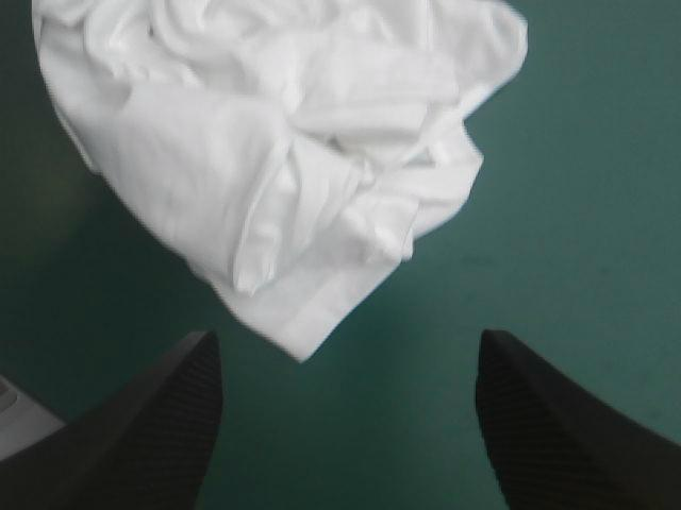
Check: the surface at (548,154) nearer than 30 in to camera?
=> yep
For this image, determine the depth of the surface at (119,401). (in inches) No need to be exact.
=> 3 in
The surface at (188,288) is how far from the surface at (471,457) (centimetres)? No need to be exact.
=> 20 cm
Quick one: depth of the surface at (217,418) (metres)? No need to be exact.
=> 0.12 m
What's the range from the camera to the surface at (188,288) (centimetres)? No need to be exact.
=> 34 cm
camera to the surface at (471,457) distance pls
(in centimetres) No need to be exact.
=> 32 cm
